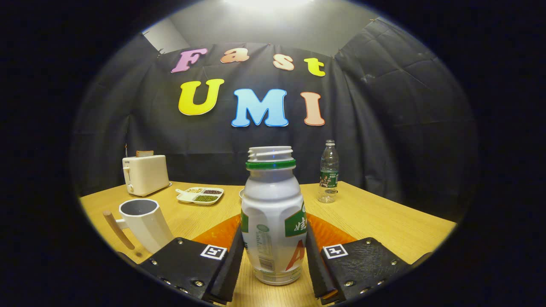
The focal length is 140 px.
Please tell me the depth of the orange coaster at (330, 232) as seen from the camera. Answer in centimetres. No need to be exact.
The range from the camera to the orange coaster at (330, 232) is 9 cm.
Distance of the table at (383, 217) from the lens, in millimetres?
Relative to the camera, the table at (383, 217) sits at a depth of 245 mm.
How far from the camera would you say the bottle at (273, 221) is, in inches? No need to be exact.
Relative to the camera, the bottle at (273, 221) sits at a depth of 4 in.
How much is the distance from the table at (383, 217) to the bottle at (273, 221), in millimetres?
The direct distance between the table at (383, 217) and the bottle at (273, 221) works out to 337 mm.
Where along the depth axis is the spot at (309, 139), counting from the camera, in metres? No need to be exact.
The depth of the spot at (309, 139) is 0.86 m.
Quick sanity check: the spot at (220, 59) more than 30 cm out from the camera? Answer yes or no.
yes
